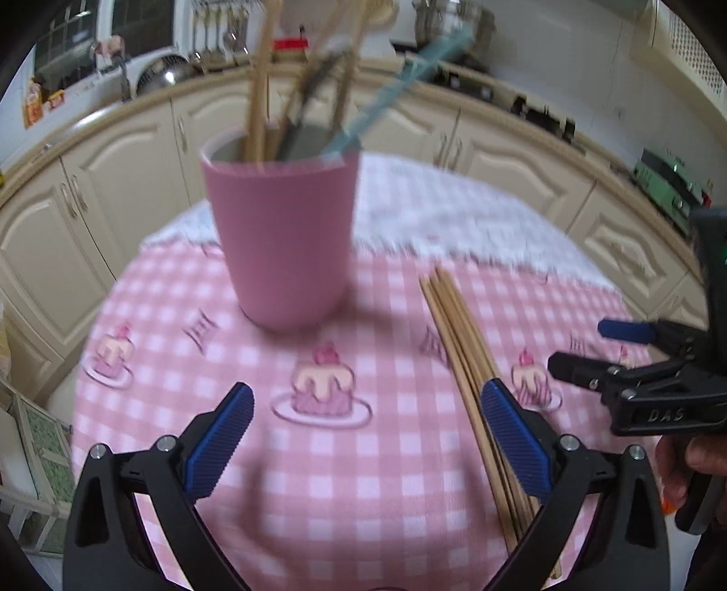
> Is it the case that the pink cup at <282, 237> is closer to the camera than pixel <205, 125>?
yep
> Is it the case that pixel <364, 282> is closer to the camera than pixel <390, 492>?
nope
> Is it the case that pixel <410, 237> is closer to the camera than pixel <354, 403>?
nope
